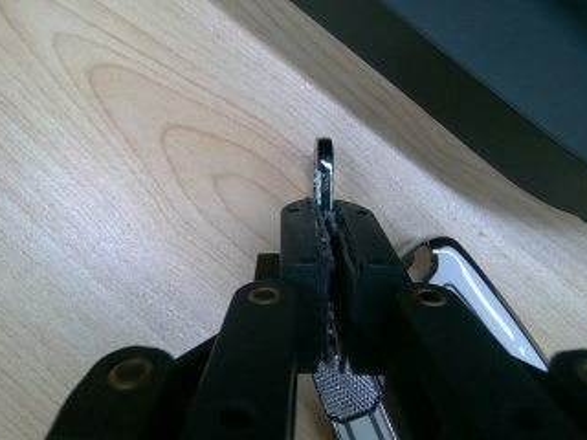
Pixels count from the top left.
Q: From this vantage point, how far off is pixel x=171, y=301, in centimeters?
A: 12
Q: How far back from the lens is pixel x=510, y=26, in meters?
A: 0.12
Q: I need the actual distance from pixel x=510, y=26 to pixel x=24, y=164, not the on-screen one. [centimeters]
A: 15
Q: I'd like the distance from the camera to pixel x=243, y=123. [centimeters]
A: 12
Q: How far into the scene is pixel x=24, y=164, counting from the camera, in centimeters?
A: 12
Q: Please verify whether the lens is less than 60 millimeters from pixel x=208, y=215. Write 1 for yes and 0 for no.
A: 0
